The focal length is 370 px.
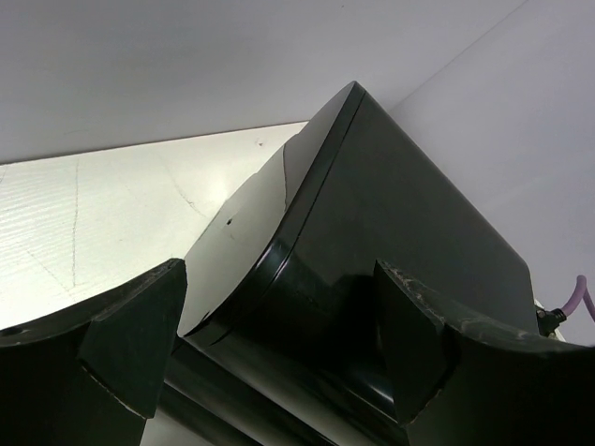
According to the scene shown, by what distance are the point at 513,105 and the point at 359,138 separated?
1.727ft

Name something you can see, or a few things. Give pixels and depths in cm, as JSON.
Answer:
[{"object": "box", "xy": [373, 222], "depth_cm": 17.5}]

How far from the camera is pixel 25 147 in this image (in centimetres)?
25.1

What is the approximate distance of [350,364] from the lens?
0.135 m

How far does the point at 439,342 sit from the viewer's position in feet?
0.261

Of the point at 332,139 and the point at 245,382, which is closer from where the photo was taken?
the point at 245,382

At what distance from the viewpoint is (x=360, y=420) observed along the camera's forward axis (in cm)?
13.8

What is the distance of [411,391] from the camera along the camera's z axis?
0.321 feet

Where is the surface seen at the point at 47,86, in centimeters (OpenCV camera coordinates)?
(-15.0, -8.2, 21.6)

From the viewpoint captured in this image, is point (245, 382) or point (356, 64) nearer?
point (245, 382)

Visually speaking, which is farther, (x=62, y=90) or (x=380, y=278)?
(x=62, y=90)

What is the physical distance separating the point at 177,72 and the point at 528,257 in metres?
0.642

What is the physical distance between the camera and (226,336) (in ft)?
0.419

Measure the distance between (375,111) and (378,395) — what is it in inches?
6.11

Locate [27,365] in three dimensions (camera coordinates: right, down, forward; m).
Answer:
(-0.045, 0.024, 0.060)

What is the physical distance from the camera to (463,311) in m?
0.092

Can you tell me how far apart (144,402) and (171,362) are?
37 millimetres

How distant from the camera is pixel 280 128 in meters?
0.465
